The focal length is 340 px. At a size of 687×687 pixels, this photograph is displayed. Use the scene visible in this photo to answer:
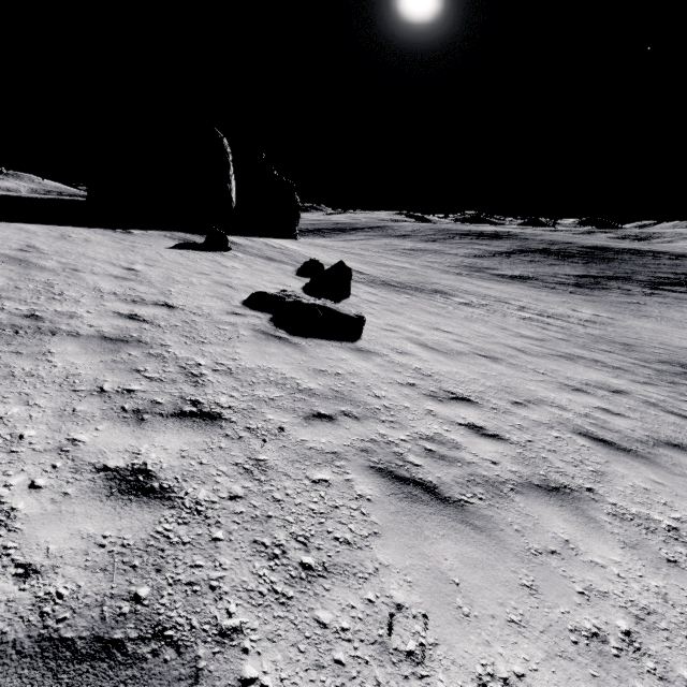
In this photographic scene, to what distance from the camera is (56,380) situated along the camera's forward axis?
3.63 m

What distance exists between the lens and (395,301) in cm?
1534

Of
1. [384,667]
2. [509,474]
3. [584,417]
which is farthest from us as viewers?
[584,417]

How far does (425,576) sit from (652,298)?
36.0 m

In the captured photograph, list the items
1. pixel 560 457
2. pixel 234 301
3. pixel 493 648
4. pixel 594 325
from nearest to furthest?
pixel 493 648
pixel 560 457
pixel 234 301
pixel 594 325

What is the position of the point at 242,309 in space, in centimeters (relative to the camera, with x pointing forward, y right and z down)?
(783, -231, -77)

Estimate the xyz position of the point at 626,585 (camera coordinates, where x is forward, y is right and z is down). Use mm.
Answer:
(2787, 2295, 1964)

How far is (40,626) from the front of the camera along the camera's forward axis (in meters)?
1.69

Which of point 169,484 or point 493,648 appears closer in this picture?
point 493,648

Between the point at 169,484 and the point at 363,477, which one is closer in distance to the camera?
the point at 169,484

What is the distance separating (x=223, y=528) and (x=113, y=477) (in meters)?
0.98

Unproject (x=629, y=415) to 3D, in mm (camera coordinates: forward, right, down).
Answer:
(7094, 5908, 1496)

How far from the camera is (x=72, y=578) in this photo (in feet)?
6.30

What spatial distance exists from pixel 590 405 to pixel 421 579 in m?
6.72

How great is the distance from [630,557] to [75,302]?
822 cm

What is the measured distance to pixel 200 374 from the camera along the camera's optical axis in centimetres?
449

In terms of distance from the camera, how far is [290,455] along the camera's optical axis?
11.0 feet

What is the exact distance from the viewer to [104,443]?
2.93 metres

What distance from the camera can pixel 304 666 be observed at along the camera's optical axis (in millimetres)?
1781

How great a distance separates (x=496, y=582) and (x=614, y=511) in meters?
2.23

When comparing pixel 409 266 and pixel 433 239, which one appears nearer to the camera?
pixel 409 266

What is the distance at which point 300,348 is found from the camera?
6.32 meters

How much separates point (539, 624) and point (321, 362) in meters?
4.29
